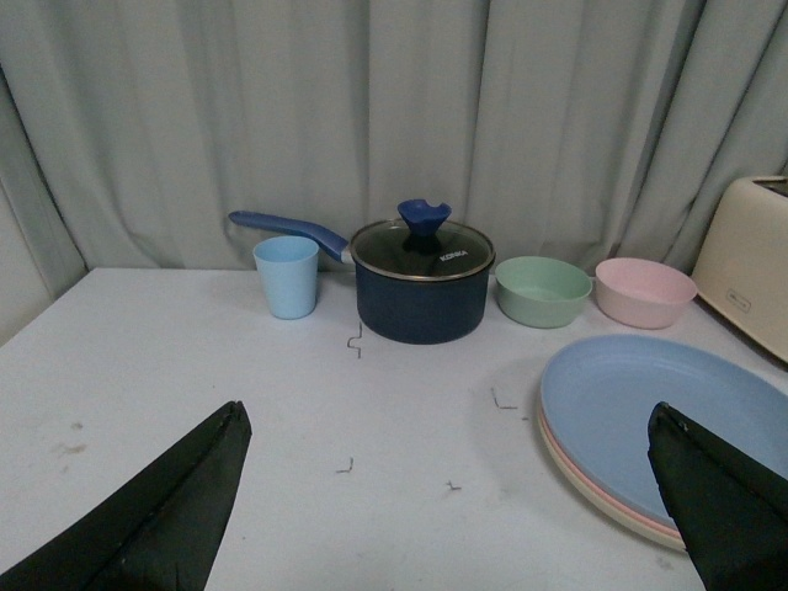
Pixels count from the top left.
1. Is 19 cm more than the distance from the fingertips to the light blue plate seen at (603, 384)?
Nope
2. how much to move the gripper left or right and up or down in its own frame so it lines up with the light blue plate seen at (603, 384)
Right: 20.1 cm, down: 24.5 cm
